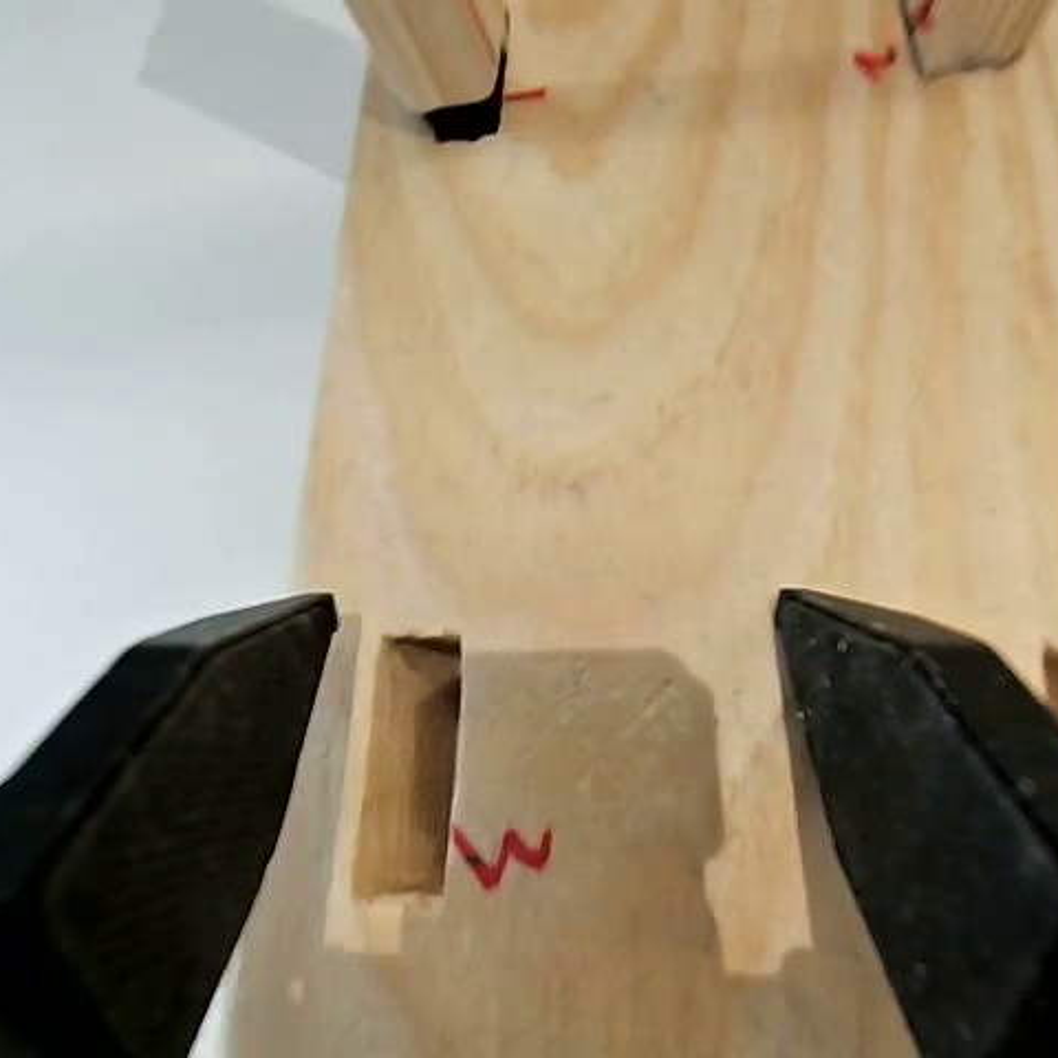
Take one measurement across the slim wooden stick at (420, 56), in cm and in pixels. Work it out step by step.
Physical size ≈ 2.4 cm
Edge pixels: (373, 56), (499, 56)
Apparent size = 499 - 373 = 126 px
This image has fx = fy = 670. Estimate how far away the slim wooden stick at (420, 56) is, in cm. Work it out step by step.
Distance from the camera = focal length * physical size / apparent size = 670 * 2.4 / 126 = 12.8 cm
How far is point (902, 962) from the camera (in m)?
0.072
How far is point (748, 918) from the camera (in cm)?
8.9
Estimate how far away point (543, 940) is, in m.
0.091
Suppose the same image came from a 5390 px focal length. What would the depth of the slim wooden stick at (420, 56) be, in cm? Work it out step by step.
Distance from the camera = focal length * physical size / apparent size = 5390 * 2.4 / 126 = 102.7 cm
